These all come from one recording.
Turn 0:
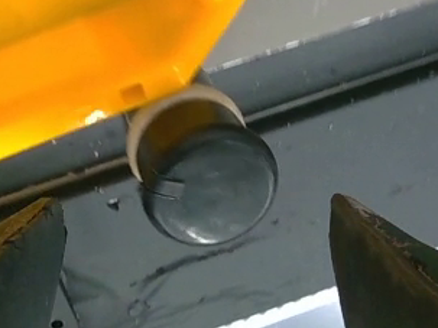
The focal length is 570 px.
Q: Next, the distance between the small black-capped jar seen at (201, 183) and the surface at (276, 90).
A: 14.7cm
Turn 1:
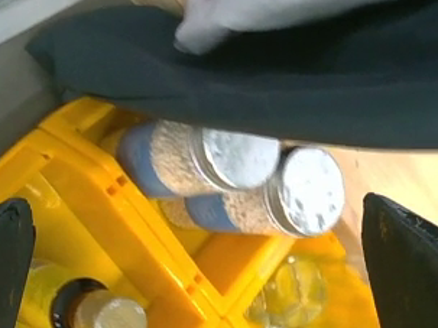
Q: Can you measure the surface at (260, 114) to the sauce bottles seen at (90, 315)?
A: 12.7cm
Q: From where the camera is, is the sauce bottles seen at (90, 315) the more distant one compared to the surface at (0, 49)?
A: no
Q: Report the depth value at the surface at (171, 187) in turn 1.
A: 36.4cm
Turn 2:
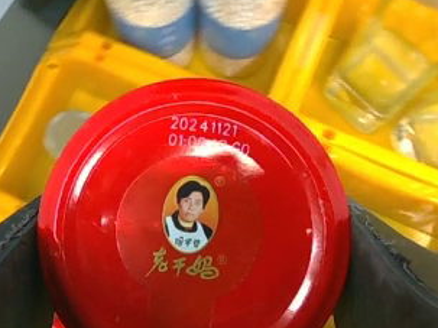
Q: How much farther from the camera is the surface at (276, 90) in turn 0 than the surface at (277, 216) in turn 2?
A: 18.0cm
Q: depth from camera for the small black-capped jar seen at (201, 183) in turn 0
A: 16.0cm
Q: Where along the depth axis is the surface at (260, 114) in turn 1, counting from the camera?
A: 24.5cm
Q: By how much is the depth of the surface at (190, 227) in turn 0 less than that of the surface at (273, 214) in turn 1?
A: 18.9cm
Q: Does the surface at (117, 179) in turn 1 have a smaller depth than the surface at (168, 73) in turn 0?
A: no
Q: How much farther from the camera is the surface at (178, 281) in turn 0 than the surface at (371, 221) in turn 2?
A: 18.8cm
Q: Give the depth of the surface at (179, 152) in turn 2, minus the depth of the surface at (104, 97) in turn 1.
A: -21.7cm
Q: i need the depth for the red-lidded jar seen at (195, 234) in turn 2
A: 11.4cm
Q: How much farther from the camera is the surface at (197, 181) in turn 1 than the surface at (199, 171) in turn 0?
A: 18.4cm
